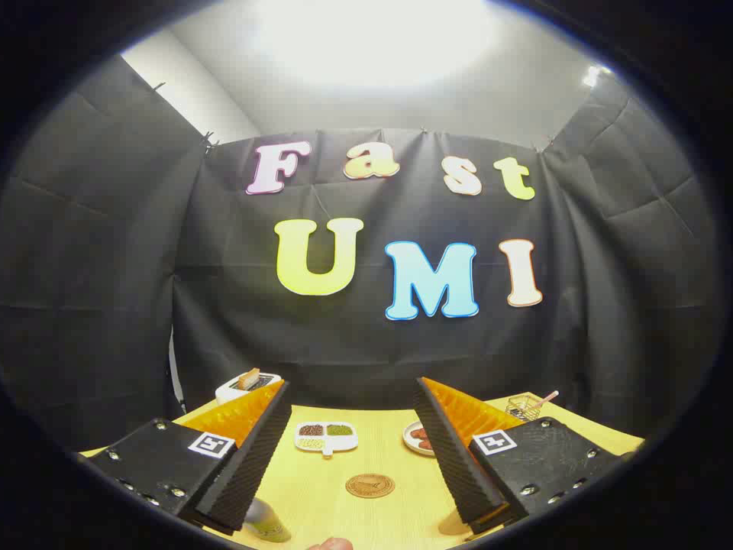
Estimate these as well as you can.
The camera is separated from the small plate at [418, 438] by 0.464 meters.
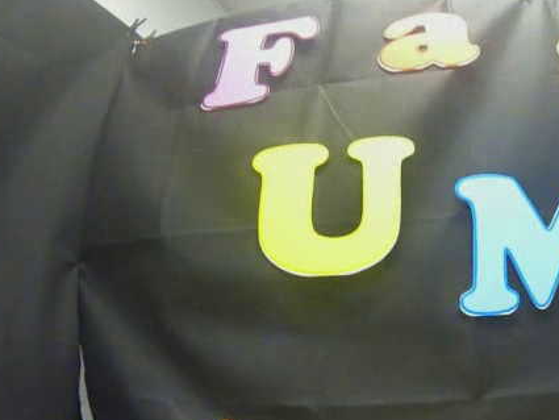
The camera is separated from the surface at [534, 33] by 0.844 meters.
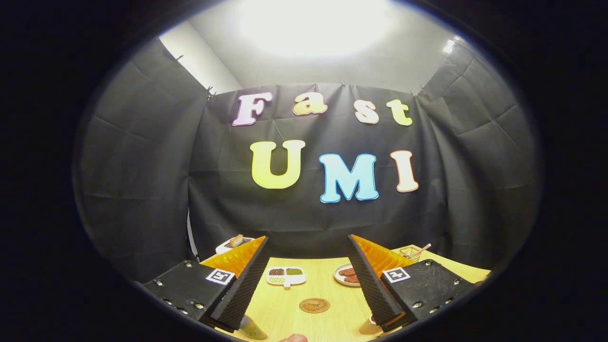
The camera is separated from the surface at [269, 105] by 0.911 meters.
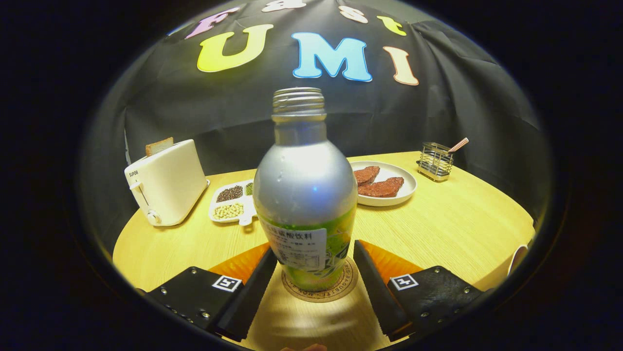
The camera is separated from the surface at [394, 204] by 0.260 meters.
